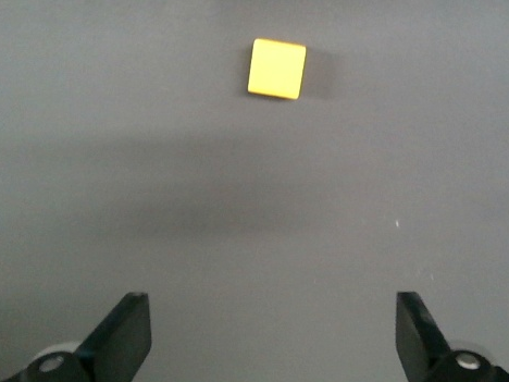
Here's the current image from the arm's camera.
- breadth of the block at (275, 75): 2.0 inches
